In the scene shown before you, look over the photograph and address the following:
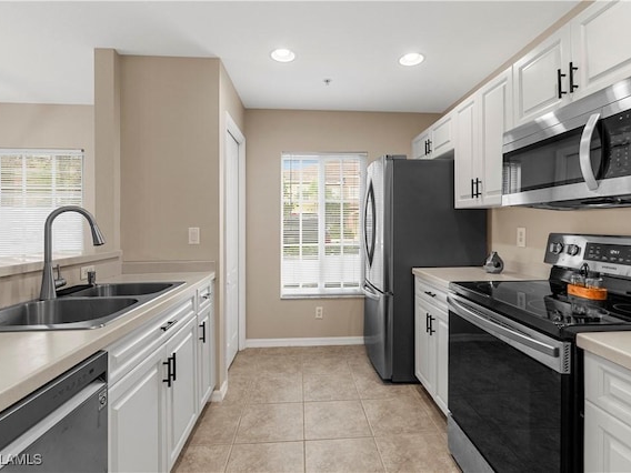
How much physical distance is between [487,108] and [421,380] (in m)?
1.96

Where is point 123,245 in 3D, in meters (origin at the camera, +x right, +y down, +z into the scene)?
(-1.37, 0.07, 2.43)

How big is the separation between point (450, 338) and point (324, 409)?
1044 millimetres

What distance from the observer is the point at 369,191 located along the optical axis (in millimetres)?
3041

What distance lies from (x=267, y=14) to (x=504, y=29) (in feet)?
4.80

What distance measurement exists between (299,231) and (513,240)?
6.63 ft

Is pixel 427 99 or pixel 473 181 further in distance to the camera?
pixel 427 99

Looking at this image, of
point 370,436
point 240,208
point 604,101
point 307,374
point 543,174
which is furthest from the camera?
point 240,208

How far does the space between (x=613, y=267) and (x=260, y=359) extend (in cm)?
276

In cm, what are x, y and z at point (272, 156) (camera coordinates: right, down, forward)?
(-45, -85, 355)

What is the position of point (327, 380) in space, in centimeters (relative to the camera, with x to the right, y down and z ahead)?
(10, 119, 278)

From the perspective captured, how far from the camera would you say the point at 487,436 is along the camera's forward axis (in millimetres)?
1472

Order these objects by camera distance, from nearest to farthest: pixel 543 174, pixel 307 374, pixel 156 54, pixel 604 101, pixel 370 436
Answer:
1. pixel 604 101
2. pixel 543 174
3. pixel 370 436
4. pixel 156 54
5. pixel 307 374

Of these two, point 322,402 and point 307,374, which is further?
point 307,374

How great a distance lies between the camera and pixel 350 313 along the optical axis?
362 centimetres

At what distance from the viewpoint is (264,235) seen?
11.7ft

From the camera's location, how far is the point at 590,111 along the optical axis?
4.18 feet

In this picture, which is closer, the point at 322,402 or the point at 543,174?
the point at 543,174

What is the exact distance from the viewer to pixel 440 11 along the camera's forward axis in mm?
1906

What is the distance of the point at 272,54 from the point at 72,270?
1.88 metres

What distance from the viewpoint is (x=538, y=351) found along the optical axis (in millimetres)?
1151

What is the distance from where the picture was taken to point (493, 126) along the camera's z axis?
2102mm

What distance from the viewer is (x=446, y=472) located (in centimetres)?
173
